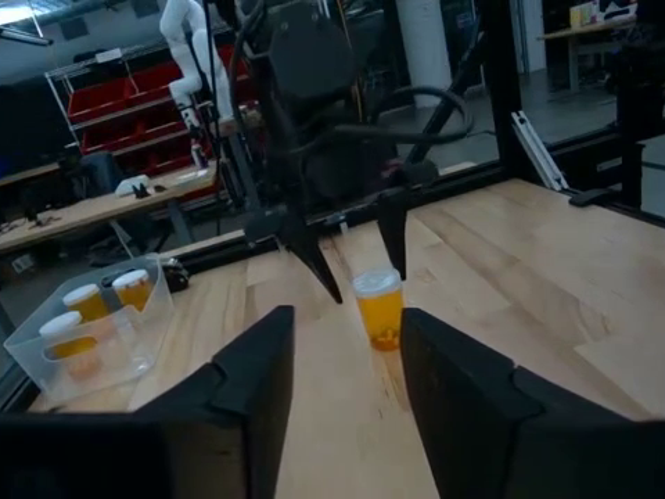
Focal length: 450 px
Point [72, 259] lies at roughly 4.22 m from the camera.
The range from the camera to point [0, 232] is 2.48 m.
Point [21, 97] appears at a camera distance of 4.22 m.
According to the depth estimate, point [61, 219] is 2.30 m from the camera.
